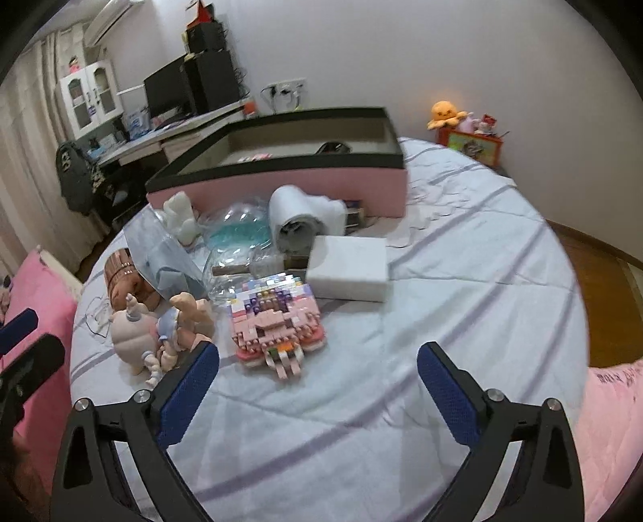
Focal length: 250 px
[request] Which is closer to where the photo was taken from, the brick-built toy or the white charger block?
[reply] the brick-built toy
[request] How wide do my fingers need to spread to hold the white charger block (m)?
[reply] 0.049 meters
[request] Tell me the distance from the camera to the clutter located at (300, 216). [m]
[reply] 0.149 meters
